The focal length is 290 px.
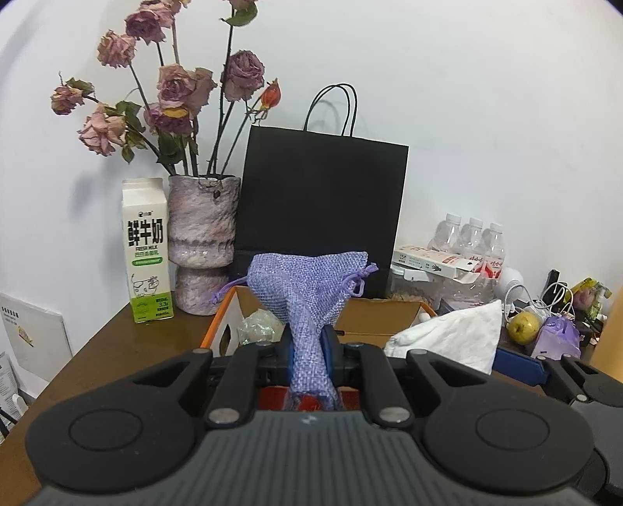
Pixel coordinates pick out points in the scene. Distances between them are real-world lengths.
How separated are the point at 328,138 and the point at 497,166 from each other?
1.350 ft

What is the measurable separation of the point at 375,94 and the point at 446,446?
1.890ft

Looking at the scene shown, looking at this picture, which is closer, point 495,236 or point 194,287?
point 194,287

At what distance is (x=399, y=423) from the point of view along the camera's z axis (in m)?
0.056

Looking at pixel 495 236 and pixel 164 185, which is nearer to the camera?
pixel 164 185

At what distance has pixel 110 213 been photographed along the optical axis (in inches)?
20.76

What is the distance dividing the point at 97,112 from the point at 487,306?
0.470 meters

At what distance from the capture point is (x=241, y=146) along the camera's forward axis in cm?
50.8

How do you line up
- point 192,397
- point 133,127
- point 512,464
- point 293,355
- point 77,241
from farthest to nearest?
1. point 77,241
2. point 133,127
3. point 293,355
4. point 192,397
5. point 512,464

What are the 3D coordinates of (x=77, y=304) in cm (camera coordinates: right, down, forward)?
(-61.9, 11.9, 58.4)

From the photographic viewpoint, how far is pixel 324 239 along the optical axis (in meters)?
0.452

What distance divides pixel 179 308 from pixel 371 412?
0.491 m

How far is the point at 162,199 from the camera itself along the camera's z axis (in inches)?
15.62

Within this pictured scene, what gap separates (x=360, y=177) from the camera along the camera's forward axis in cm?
42.4

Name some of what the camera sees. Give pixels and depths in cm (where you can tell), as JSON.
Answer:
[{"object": "milk carton", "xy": [146, 249], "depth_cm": 39.7}, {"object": "black paper bag", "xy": [321, 206], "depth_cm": 43.9}, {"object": "purple packet", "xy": [559, 337]}, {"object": "open red-and-orange cardboard box", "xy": [224, 311], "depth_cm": 37.0}, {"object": "purple drawstring pouch", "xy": [308, 288], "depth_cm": 15.9}, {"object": "crinkled clear wrapper", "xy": [257, 325]}]

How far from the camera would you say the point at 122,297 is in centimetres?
58.3

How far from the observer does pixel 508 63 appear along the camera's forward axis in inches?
17.86

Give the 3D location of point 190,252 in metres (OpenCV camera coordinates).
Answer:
(-0.186, -0.011, 0.429)
